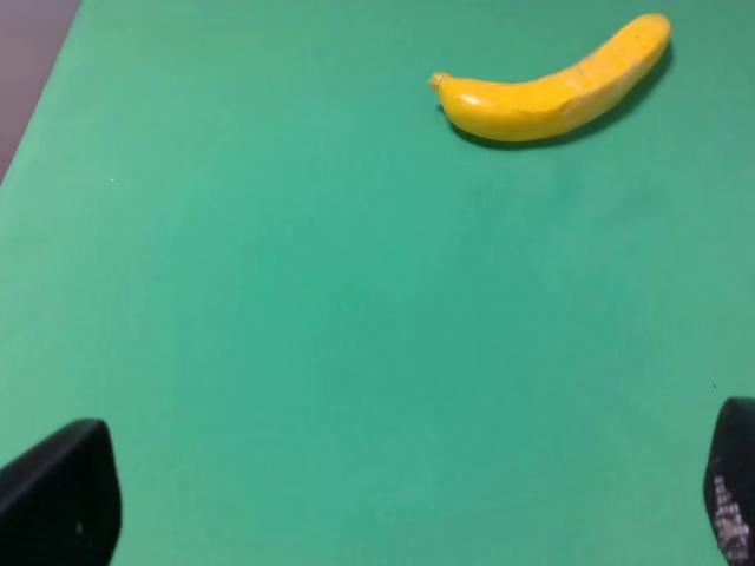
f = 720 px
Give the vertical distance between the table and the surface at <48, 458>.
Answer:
25.9 cm.
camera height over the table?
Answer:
35.3 cm.
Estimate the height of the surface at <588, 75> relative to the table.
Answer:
3.1 cm.
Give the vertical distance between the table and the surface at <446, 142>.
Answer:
0.0 cm.
